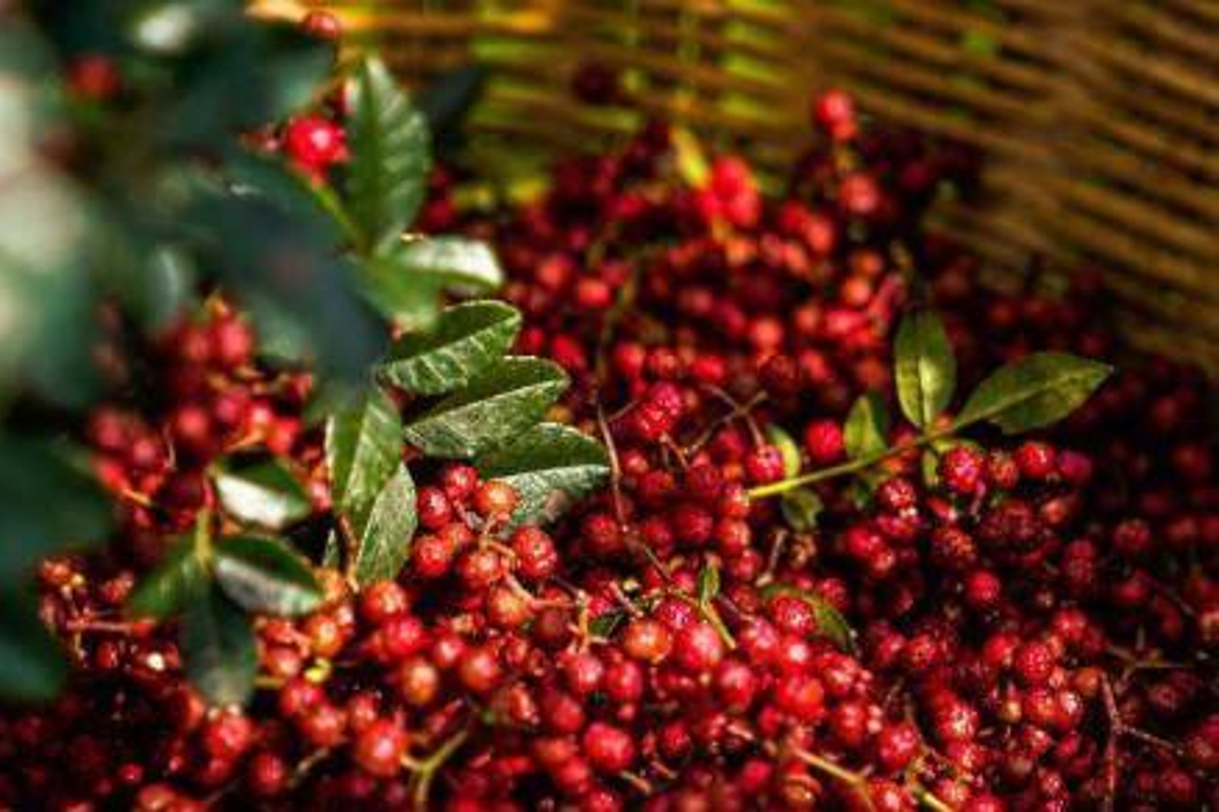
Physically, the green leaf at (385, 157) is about 19 mm in length.
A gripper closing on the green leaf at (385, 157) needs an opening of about 8 mm.
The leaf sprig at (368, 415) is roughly 47 mm across.
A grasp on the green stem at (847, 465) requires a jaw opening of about 1 mm.
